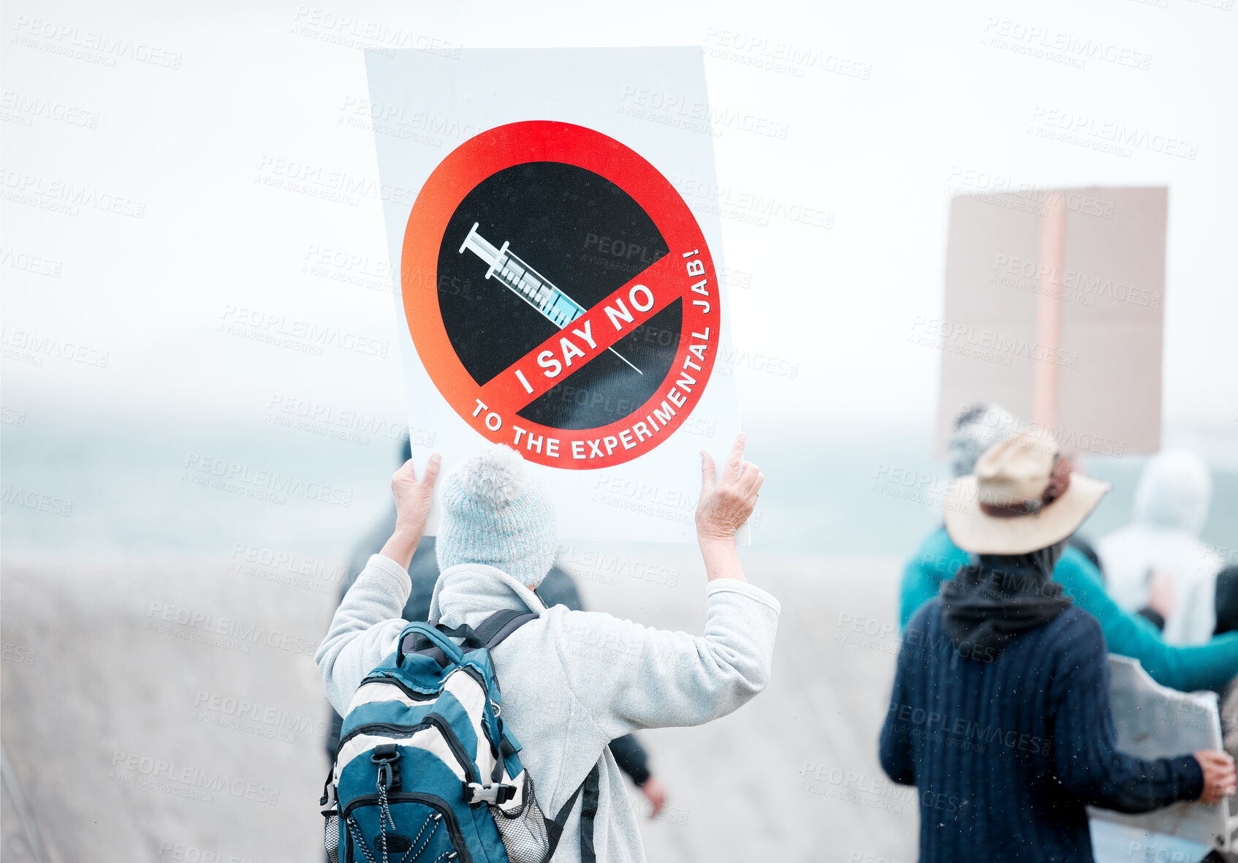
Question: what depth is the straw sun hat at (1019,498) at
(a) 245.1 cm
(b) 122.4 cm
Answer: (a)

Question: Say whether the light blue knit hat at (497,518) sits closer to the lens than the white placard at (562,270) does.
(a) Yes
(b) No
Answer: (a)

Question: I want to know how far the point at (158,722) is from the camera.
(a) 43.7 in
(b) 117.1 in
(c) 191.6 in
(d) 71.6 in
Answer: (b)

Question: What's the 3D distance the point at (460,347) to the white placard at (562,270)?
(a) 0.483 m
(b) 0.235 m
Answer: (b)

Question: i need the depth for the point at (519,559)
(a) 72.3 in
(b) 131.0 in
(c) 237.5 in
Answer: (a)

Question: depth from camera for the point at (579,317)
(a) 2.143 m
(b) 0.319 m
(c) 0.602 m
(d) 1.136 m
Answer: (a)

